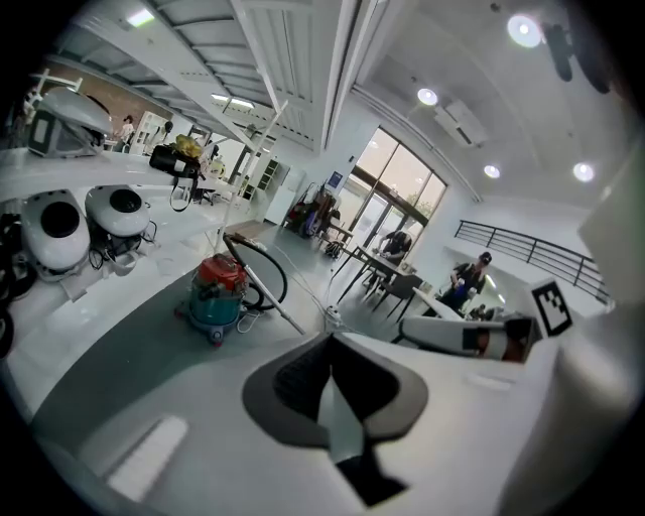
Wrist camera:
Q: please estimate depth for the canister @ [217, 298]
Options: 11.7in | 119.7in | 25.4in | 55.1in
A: 25.4in
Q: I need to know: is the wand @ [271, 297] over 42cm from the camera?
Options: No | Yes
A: Yes
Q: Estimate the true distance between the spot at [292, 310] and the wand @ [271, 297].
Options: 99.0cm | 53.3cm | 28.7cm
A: 53.3cm
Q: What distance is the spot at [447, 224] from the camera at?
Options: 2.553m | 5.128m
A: 5.128m
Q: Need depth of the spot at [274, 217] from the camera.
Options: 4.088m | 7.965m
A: 4.088m
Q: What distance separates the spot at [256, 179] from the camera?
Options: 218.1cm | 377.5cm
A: 377.5cm
